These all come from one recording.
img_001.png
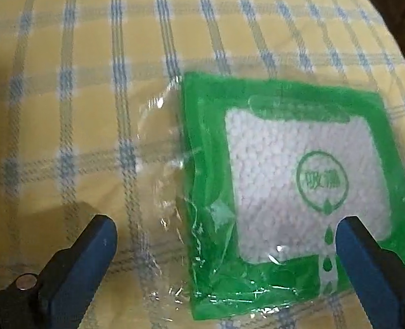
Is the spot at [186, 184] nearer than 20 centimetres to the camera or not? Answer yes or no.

Yes.

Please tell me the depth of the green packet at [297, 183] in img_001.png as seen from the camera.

14.1 centimetres.

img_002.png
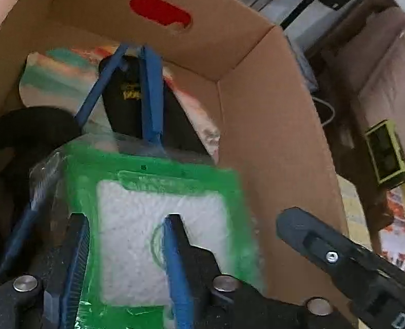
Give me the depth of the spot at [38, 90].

22.4 centimetres.

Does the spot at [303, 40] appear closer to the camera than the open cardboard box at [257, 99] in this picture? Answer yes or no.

No.

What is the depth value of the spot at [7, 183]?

14.9 centimetres.

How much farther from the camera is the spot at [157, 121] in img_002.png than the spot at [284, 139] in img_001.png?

10.5 centimetres.

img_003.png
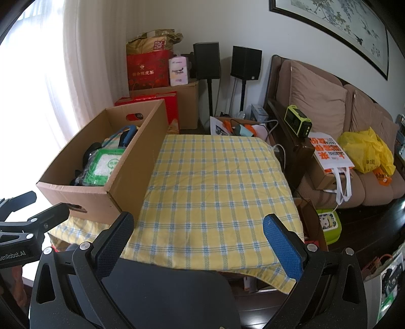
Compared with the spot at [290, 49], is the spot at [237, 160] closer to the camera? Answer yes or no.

Yes.

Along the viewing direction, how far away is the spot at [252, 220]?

27.5 centimetres.

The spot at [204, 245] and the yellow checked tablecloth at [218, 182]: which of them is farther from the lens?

The yellow checked tablecloth at [218, 182].

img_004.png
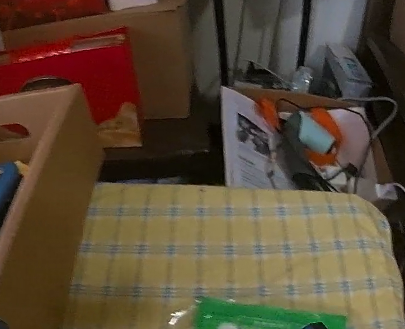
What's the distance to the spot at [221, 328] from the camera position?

26.8 centimetres.

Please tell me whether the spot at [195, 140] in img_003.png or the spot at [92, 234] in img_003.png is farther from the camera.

The spot at [195, 140] in img_003.png.

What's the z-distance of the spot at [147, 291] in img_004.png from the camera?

30.3 centimetres.

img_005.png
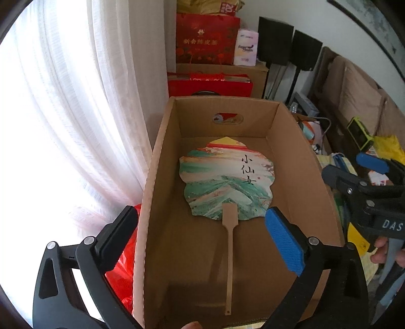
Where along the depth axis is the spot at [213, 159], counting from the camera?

32.7 centimetres.

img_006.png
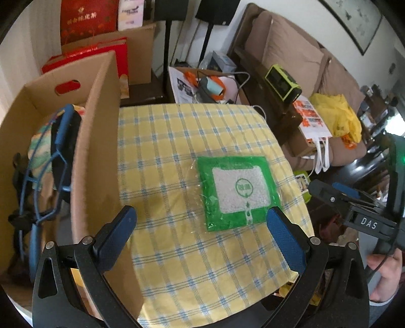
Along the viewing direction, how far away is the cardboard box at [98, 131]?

14.1 centimetres.

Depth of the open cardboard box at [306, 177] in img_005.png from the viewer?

21.2 centimetres.

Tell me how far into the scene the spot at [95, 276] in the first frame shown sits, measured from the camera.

9.8 centimetres.

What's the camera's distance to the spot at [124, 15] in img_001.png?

16.4 centimetres.

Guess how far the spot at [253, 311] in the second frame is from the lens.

7.3 centimetres.

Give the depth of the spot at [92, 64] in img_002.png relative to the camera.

27.4 centimetres.

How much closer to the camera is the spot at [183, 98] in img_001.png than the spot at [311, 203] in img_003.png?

38.7 centimetres.

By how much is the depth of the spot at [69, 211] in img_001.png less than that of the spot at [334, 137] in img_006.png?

68.4 centimetres.

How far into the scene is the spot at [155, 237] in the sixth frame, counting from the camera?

18.5 centimetres.

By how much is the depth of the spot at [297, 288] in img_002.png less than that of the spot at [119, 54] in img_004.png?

35.5 centimetres.

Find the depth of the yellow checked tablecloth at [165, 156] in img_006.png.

25.0 centimetres.

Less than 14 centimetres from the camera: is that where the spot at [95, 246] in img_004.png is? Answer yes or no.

No.

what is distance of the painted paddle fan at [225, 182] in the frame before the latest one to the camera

29.1 centimetres.

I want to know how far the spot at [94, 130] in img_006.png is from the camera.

12.5 centimetres.

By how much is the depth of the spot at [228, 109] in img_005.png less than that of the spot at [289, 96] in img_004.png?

45.1 centimetres.

